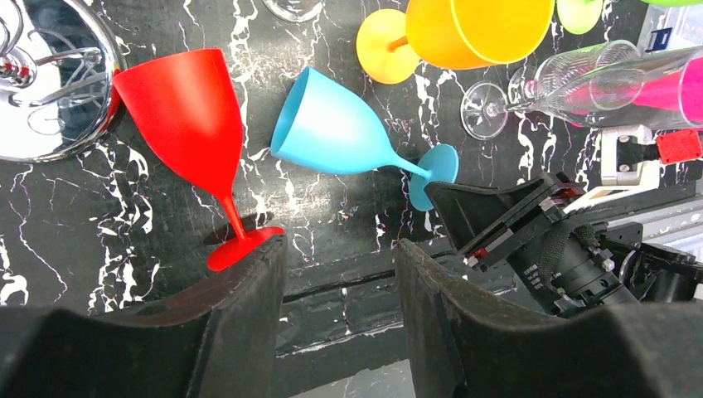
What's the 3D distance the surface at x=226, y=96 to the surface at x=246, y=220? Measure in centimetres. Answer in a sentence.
Measured point to point, the surface at x=226, y=96 and the surface at x=246, y=220 are 13.2 cm apart.
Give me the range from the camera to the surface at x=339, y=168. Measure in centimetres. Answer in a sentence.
The surface at x=339, y=168 appears at a camera distance of 32.9 cm.
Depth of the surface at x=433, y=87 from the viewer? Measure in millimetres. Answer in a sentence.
The distance from the camera to the surface at x=433, y=87 is 404 mm.
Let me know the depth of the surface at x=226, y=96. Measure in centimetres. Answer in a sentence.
In camera coordinates, the surface at x=226, y=96 has a depth of 28.1 cm.
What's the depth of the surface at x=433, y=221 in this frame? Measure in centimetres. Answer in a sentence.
The camera sees the surface at x=433, y=221 at a depth of 44.0 cm.
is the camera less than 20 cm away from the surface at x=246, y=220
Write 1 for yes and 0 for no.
0
